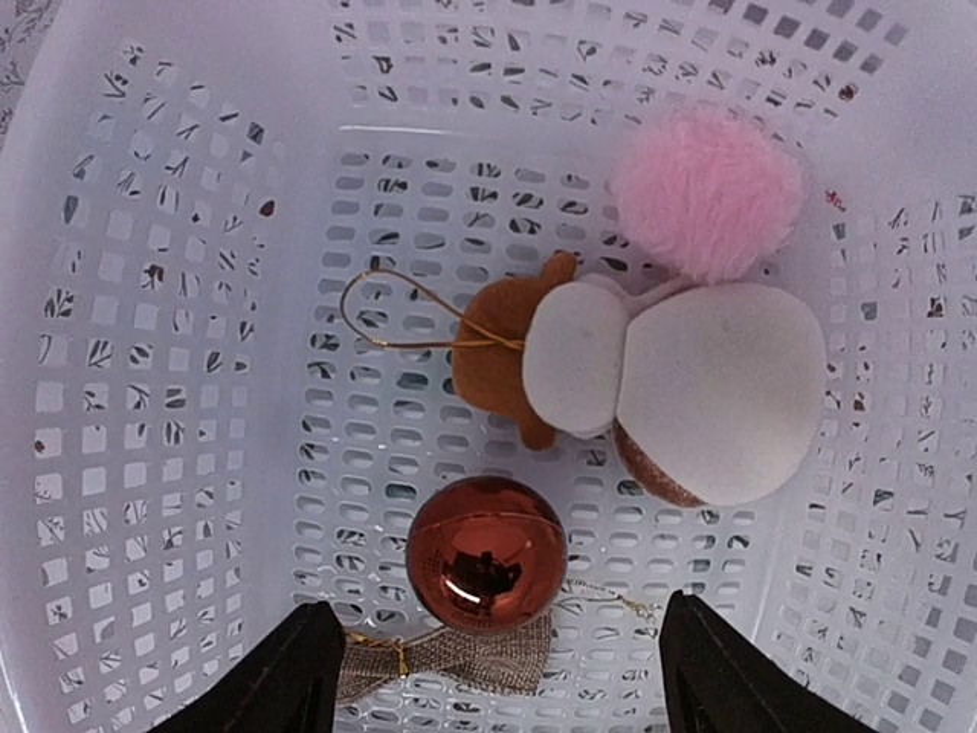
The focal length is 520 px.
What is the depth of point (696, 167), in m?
0.14
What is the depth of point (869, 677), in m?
0.12
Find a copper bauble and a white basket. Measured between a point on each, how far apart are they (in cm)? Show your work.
Copper bauble: at (486, 542), depth ≈ 13.6 cm
White basket: at (232, 461), depth ≈ 15.4 cm
Offset across the image ≈ 8.5 cm
Depth offset = 15.4 - 13.6 = 1.8 cm
Total distance = √(offset across the image² + depth offset²) = √(8.5² + 1.8²) = 8.7 cm
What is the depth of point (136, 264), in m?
0.11
